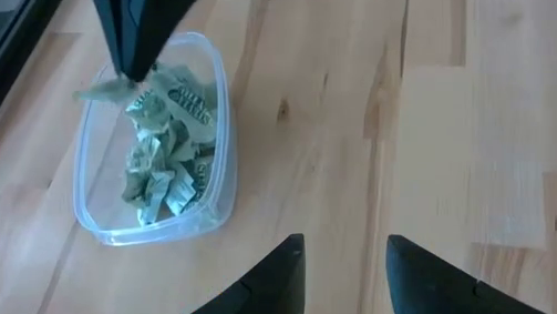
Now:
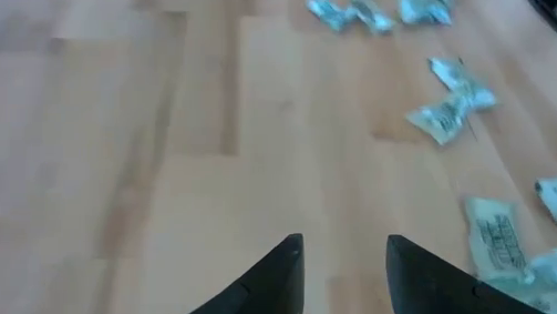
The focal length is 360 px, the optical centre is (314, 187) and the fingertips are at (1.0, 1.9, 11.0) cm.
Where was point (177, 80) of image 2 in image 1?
out of view
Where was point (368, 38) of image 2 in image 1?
out of view
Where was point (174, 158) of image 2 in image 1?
[414, 69]
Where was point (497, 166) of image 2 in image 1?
out of view
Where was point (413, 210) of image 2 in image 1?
out of view
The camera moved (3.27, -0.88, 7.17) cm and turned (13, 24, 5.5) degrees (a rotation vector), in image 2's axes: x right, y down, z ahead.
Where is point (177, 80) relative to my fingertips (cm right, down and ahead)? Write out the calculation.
In image 1: out of view, so can't triangulate
Depth by eye ≈ 24.6 cm
Right of the camera = (x - centre x) * depth / focal length = (177 - 314) * 24.6 / 360 = -9.4 cm
Down from the camera = (y - centre y) * depth / focal length = (80 - 187) * 24.6 / 360 = -7.3 cm
Offset = (right, down, depth) - fingertips = (-9.4, -7.3, 24.6) - (1.0, 1.9, 11.0) = (-10.4, -9.2, 13.6) cm
Between the fingers? no
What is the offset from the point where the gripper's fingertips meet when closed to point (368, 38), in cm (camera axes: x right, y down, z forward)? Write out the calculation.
In image 1: out of view, so can't triangulate
Depth by eye ≈ 30.9 cm
Right of the camera = (x - centre x) * depth / focal length = (368 - 314) * 30.9 / 360 = 4.6 cm
Down from the camera = (y - centre y) * depth / focal length = (38 - 187) * 30.9 / 360 = -12.8 cm
Offset = (right, down, depth) - fingertips = (4.6, -12.8, 30.9) - (1.0, 1.9, 11.0) = (3.6, -14.7, 19.9) cm
Between the fingers? no
